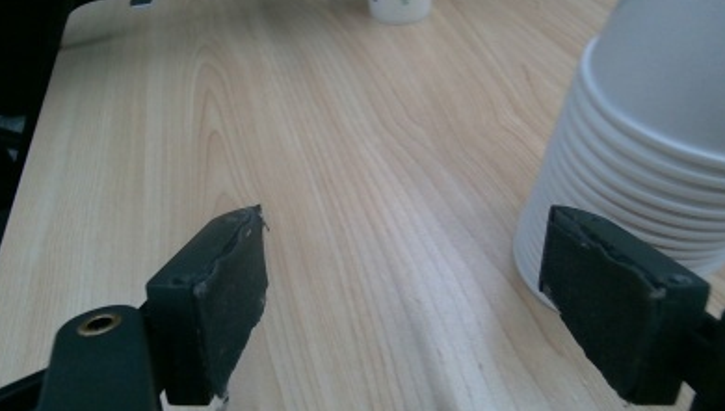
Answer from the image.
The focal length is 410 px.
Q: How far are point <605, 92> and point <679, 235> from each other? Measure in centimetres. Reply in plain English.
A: 4.8 cm or so.
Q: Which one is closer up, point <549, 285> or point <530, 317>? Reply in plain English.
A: Pretty sure it's point <549, 285>.
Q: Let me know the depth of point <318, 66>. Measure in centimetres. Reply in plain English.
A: The depth is 31.4 cm.
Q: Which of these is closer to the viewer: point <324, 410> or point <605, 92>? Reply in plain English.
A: I'd say point <605, 92>.
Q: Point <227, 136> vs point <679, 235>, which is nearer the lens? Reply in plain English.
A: That would be point <679, 235>.
